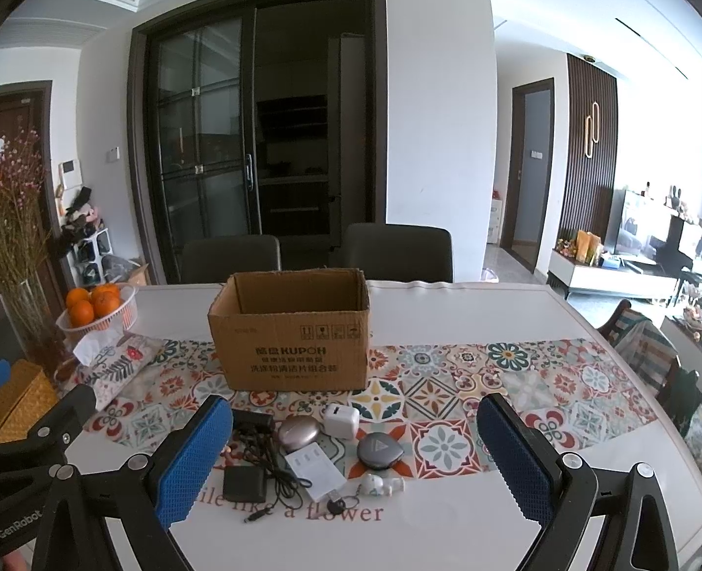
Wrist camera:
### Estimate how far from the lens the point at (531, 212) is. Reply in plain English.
Somewhere near 3310 mm.

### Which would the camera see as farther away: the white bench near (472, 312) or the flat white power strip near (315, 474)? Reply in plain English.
The white bench, by depth.

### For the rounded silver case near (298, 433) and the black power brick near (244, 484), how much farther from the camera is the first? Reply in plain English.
That's about 74 mm.

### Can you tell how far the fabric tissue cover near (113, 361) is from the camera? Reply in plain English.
Depth: 428 mm.

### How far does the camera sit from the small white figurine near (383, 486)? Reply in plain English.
Approximately 291 mm.

